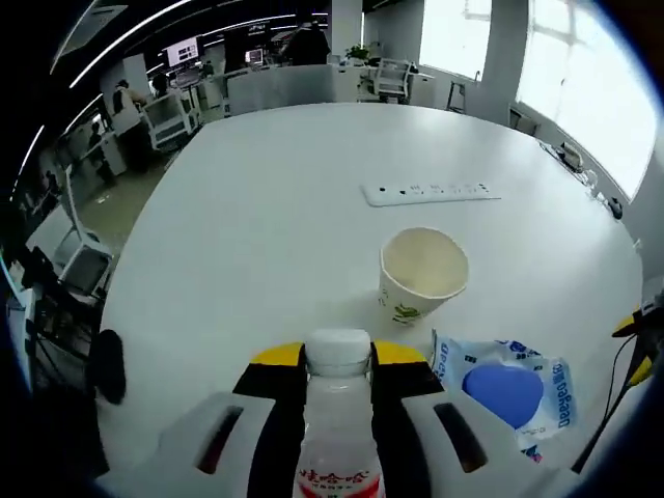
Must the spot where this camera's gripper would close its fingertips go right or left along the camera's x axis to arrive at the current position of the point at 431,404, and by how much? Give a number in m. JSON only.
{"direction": "right", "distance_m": 0.033}

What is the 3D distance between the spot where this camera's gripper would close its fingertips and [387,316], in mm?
92

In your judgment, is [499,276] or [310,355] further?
[499,276]

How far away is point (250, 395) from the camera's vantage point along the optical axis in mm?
61

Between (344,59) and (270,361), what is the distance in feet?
11.27

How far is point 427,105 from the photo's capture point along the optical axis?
255.5 centimetres

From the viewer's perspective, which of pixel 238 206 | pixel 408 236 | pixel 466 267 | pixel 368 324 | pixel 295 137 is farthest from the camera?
pixel 295 137

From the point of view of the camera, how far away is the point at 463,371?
0.16 metres

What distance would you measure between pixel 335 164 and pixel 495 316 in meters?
0.35

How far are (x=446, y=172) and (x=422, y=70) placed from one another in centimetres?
417.6

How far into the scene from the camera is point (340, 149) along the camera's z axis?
421 millimetres

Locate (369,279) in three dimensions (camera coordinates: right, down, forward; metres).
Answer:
(0.035, 0.036, 0.236)

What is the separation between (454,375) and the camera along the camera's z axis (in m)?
0.16

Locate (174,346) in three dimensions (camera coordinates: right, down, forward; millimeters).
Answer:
(-180, 110, 173)

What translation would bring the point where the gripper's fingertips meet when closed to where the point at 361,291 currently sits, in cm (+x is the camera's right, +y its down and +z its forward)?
(2.7, -0.4, 10.3)

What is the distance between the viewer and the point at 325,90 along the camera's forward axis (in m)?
0.73

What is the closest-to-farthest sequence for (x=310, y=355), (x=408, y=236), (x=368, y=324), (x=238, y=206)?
(x=310, y=355) → (x=408, y=236) → (x=368, y=324) → (x=238, y=206)

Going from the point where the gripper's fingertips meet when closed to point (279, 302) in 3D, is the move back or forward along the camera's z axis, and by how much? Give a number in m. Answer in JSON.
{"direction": "forward", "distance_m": 0.093}

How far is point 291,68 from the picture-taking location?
25.26 inches

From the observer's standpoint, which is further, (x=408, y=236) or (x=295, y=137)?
(x=295, y=137)

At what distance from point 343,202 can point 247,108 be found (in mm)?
711

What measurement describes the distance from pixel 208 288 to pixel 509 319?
1.201 feet

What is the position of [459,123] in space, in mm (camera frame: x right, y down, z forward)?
(456, -462, 639)

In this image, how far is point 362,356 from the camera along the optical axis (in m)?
0.09

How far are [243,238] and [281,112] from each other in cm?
56.0

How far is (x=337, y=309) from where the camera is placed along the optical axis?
0.21 metres

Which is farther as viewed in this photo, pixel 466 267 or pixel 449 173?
pixel 449 173
